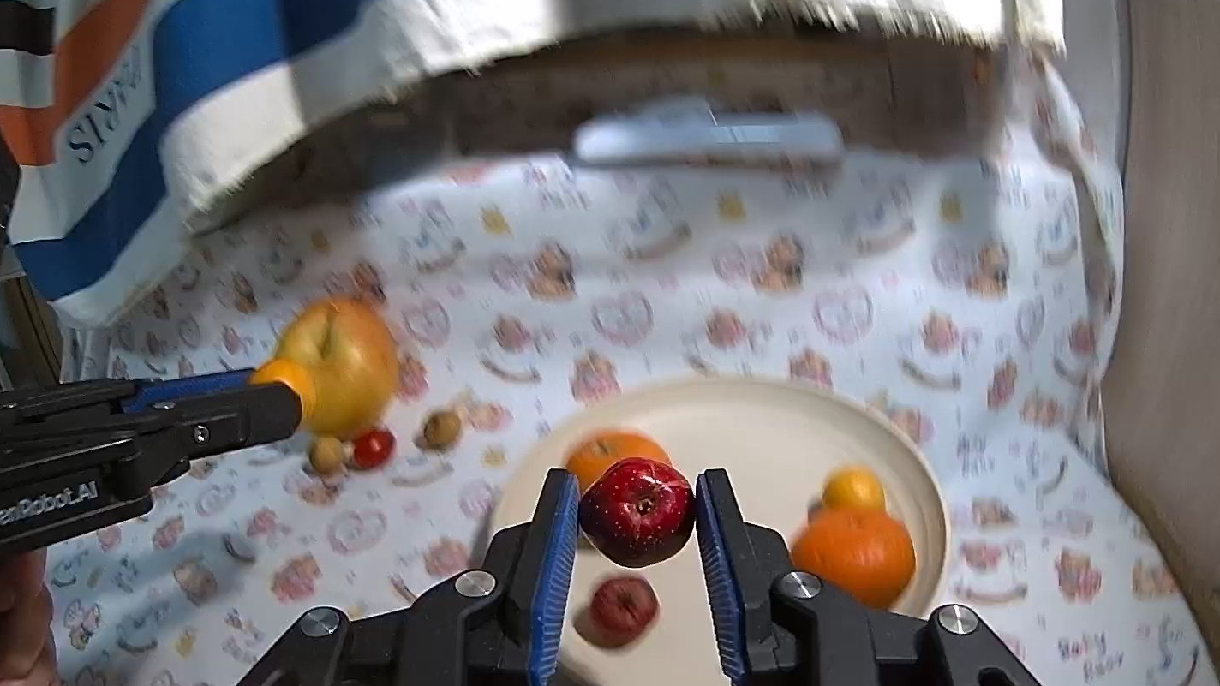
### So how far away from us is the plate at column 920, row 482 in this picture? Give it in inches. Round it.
The z-distance from the camera to the plate at column 920, row 482 is 8 inches.

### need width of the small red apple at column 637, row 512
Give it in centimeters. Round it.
Measured across, the small red apple at column 637, row 512 comes to 3 centimeters.

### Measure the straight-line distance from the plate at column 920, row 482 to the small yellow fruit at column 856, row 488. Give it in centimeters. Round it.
Going straight from the plate at column 920, row 482 to the small yellow fruit at column 856, row 488 covers 4 centimeters.

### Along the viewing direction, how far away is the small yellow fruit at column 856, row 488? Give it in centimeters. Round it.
Relative to the camera, the small yellow fruit at column 856, row 488 sits at a depth of 21 centimeters.

